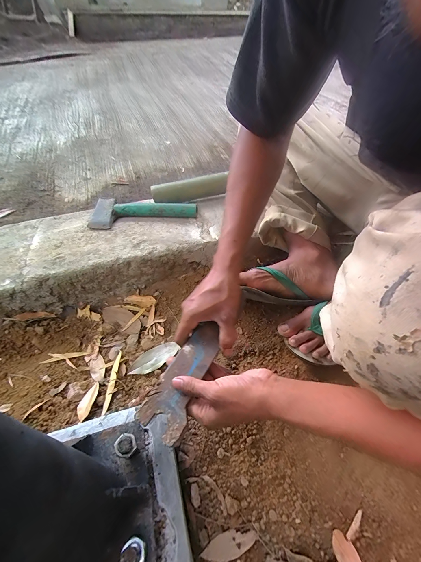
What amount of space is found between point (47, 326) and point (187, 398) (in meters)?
0.384

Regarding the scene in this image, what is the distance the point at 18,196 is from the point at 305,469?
1.087 m

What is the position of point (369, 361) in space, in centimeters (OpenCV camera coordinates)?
(8.9, 4.5, 13.5)

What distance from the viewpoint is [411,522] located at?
1.076 feet

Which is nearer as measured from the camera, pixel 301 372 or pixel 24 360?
pixel 301 372

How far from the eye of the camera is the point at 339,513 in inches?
13.16

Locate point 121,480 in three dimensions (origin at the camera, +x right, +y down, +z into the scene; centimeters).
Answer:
(-10.5, 23.5, 28.3)

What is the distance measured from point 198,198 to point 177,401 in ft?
1.756

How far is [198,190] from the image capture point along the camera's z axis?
0.671 m

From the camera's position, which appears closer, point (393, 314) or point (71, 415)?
point (393, 314)

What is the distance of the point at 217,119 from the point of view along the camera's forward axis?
136.8 cm

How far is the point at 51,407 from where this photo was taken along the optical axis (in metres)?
0.424

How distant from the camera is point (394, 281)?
122mm

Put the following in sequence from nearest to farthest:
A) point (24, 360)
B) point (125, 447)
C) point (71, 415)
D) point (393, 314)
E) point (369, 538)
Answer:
point (393, 314)
point (125, 447)
point (369, 538)
point (71, 415)
point (24, 360)

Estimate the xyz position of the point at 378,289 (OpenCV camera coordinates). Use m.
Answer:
(0.091, 0.004, 0.130)

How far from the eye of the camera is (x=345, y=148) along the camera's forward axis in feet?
1.381

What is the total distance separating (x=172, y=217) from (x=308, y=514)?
608 mm

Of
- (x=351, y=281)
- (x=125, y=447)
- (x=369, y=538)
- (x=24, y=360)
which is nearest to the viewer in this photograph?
(x=351, y=281)

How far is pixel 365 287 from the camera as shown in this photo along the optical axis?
140 mm

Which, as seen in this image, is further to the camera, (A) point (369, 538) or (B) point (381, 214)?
(A) point (369, 538)

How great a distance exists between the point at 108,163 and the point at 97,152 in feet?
0.403

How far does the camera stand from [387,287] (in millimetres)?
125

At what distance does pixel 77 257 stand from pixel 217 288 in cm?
34.7
